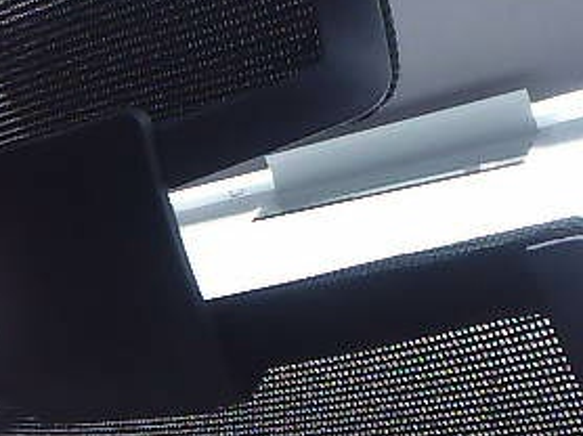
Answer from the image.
What distance separates the spot at pixel <47, 351> from the camera (cm)? No need to be exact. -> 46
Which is the more faraway one, the spot at pixel <261, 34> or the spot at pixel <512, 233>? -> spot at pixel <261, 34>
In this picture, how far from the camera is the spot at pixel <374, 5> (cm)? No need to be exact. -> 46
What is the true 3D distance from the spot at pixel <374, 5> to the spot at pixel <382, 424> (cm)? No need to be exact. -> 21
